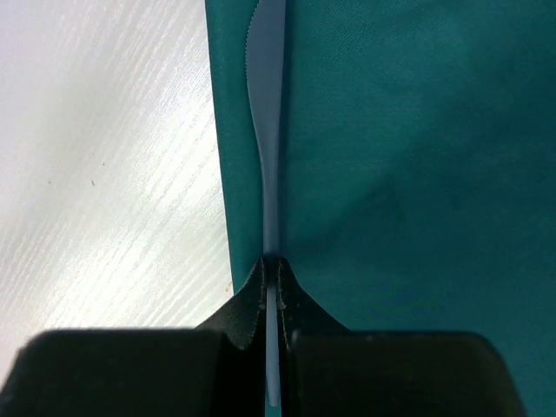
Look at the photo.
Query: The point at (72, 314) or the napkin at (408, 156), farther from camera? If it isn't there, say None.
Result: The point at (72, 314)
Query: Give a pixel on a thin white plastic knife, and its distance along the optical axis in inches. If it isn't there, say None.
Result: (268, 148), 5 inches
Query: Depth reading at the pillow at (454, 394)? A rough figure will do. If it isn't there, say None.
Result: None
